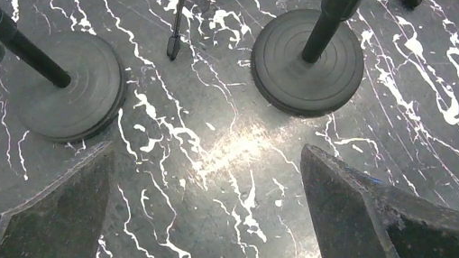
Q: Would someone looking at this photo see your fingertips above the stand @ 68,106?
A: nope
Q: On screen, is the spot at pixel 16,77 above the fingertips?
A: yep
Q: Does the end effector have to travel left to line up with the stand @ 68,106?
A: yep
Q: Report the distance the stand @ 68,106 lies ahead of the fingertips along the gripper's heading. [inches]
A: about 5.3 in
